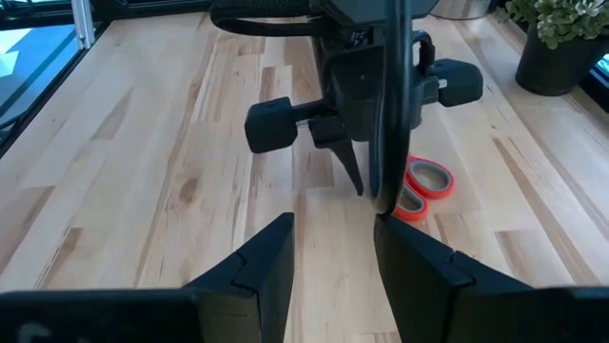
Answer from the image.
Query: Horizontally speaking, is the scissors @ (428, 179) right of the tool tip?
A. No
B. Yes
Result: B
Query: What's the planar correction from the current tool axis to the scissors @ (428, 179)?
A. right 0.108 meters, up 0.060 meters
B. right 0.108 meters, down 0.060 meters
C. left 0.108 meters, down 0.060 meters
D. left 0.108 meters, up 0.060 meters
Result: B
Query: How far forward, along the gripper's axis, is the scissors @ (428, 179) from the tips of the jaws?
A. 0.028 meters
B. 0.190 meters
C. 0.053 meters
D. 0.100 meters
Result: B
